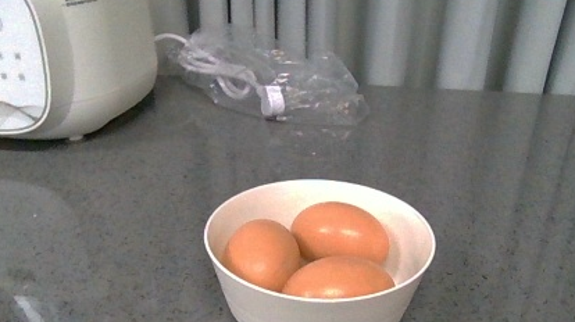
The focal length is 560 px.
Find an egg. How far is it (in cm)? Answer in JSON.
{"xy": [334, 278], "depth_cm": 25.5}
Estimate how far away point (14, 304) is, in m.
0.30
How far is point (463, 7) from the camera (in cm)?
63.7
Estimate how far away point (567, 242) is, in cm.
36.7
